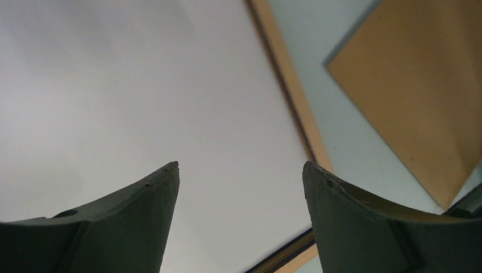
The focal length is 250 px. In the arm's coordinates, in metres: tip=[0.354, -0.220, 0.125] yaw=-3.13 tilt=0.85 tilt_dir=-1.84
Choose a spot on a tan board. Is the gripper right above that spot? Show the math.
Tan board: pixel (406, 66)
Going straight down, the gripper lands at: (209, 149)
Offset right in the image: about 0.265 m
Offset up in the image: about 0.100 m
Image right, in the arm's axes = (cos(yaw), sin(yaw)) = (cos(-3.13), sin(-3.13)) = (-1.000, -0.012)
Image up, in the arm's axes = (-sin(yaw), cos(yaw)) = (0.012, -1.000)
Move = offset right * image right + offset up * image up = 0.265 * (-1.000, -0.012) + 0.100 * (0.012, -1.000) = (-0.264, -0.103) m
Goal = tip + move = (0.354, -0.220) + (-0.264, -0.103) = (0.090, -0.323) m
Distance to move = sqrt((-0.264)^2 + (-0.103)^2) = 0.283 m
Lined up (within 0.02 m)? 0.283 >= 0.02, so no
